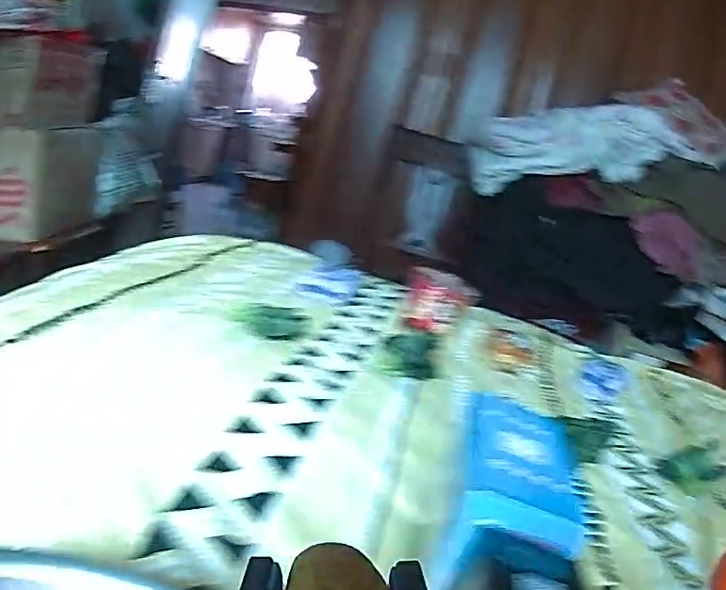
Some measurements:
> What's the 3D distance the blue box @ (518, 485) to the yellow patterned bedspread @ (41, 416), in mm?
439mm
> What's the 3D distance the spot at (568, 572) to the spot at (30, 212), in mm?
1573mm
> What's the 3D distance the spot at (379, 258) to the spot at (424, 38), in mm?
882mm
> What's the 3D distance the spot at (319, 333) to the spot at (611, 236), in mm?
1059mm
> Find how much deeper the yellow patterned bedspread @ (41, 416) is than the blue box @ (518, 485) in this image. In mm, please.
147mm
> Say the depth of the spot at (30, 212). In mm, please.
1411mm
